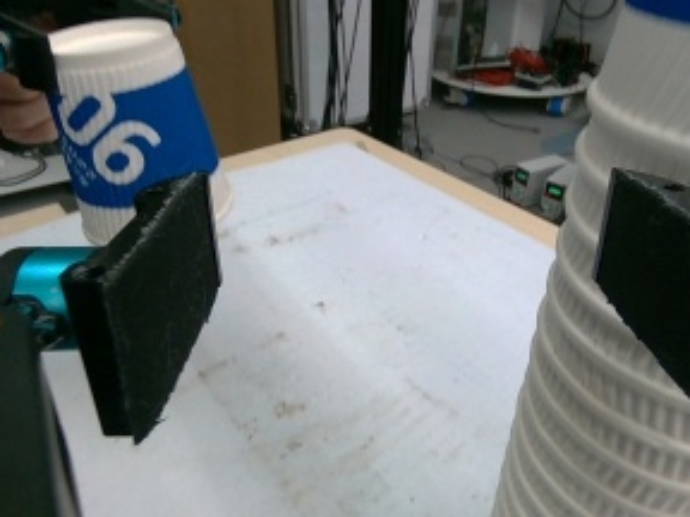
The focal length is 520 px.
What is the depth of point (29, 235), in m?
0.56
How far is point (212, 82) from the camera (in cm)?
201.8
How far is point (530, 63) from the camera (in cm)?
322.1
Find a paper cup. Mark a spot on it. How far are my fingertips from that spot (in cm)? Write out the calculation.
Where the fingertips would meet: at (407, 259), depth: about 11.2 cm
Paper cup: at (125, 104), depth: about 21.6 cm
Ahead = object depth - fingertip depth = 21.6 - 11.2 = 10.4 cm
Right of the fingertips: about -10.9 cm
Down from the fingertips: about -5.9 cm
Distance = sqrt(ahead^2 + right^2 + down^2) = sqrt(10.4^2 + (-10.9)^2 + (-5.9)^2) = 16.2 cm
